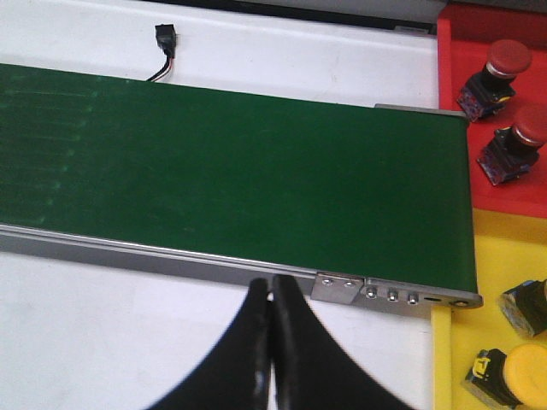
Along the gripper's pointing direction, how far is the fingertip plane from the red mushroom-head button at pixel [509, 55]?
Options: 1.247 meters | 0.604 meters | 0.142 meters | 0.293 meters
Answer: 0.293 meters
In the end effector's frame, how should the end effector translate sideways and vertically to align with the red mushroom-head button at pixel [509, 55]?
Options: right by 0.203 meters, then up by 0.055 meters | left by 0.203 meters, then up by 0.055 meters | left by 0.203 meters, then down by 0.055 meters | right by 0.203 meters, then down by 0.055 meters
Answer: right by 0.203 meters, then up by 0.055 meters
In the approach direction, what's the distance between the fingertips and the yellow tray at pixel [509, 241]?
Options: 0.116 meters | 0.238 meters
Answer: 0.238 meters
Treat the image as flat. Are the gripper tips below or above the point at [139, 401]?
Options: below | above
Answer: above
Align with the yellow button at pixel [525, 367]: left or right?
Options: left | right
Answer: right
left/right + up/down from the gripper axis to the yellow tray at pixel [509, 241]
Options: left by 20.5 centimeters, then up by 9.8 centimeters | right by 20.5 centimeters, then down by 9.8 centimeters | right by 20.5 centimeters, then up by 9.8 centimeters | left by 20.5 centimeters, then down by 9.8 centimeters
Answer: right by 20.5 centimeters, then down by 9.8 centimeters
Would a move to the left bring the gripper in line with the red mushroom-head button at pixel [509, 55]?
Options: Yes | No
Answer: No
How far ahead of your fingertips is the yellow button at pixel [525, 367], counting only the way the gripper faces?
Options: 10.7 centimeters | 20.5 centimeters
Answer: 10.7 centimeters
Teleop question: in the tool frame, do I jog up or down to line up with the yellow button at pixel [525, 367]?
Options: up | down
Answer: down
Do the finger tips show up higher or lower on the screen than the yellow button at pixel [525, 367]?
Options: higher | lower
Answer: higher
